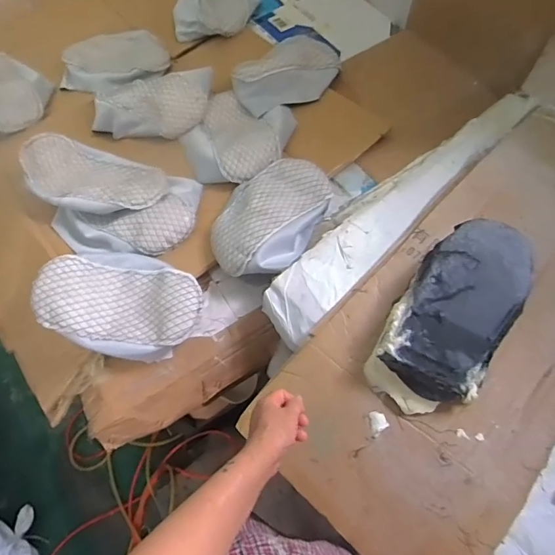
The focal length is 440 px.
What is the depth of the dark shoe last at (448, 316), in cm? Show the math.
Edge pixels: (503, 222), (402, 412)
Physical size ≈ 33.6 cm
Apparent size = √((503 - 402)² + (412 - 222)²) = 215 px
Distance from the camera = focal length · physical size / apparent size = 440 · 33.6 / 215 = 68.8 cm
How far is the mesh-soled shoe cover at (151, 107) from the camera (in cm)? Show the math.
Edge pixels: (94, 117), (208, 100)
Physical size ≈ 28.1 cm
Apparent size = √((208 - 94)² + (117 - 100)²) = 115 px
Distance from the camera = focal length · physical size / apparent size = 440 · 28.1 / 115 = 107.5 cm
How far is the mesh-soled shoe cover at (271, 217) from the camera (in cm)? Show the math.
Edge pixels: (305, 160), (232, 276)
Physical size ≈ 28.3 cm
Apparent size = √((305 - 232)² + (276 - 160)²) = 137 px
Distance from the camera = focal length · physical size / apparent size = 440 · 28.3 / 137 = 90.9 cm
